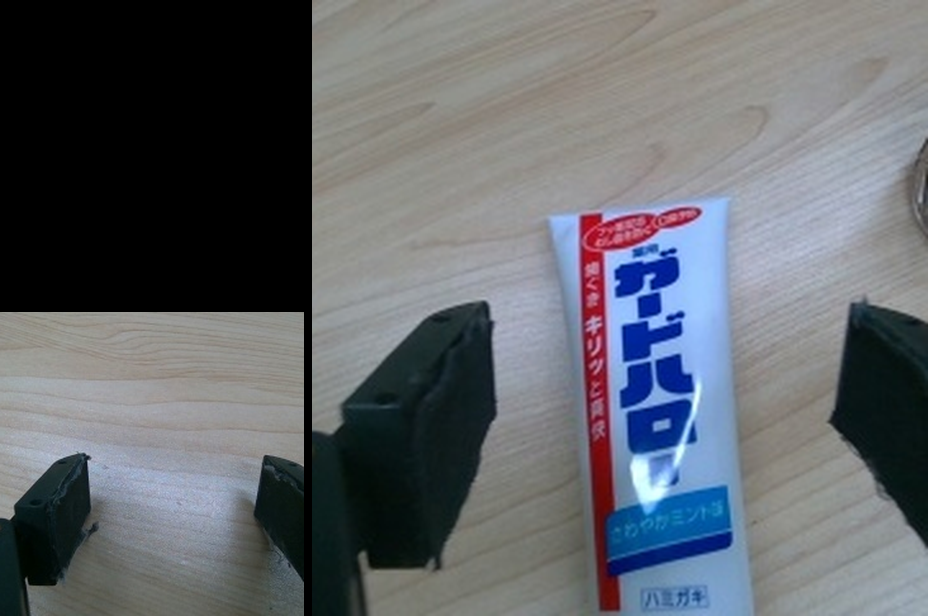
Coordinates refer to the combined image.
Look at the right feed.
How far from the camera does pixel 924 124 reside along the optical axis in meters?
0.202

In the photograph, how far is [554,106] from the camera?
216 mm

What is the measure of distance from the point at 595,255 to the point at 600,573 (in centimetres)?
8.9

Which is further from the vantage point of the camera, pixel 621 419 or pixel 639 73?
pixel 639 73

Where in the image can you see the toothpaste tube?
(654, 385)

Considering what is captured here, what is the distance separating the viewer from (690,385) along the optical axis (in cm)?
14.7

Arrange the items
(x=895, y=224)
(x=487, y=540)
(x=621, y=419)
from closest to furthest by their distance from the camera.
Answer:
(x=621, y=419), (x=487, y=540), (x=895, y=224)

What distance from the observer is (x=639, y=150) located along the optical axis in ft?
0.678

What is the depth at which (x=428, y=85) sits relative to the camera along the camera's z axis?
22.3 cm

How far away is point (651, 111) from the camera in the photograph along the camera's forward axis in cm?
21.2

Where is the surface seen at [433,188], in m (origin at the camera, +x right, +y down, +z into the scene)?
(-0.070, -0.045, 0.208)

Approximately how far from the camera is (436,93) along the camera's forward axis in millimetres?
222

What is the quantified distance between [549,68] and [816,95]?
104mm

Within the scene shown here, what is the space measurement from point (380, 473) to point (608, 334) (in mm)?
93

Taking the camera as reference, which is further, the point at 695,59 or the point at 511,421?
the point at 695,59

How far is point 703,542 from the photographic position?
129mm

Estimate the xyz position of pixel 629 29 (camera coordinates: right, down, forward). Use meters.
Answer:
(0.003, -0.113, 0.225)
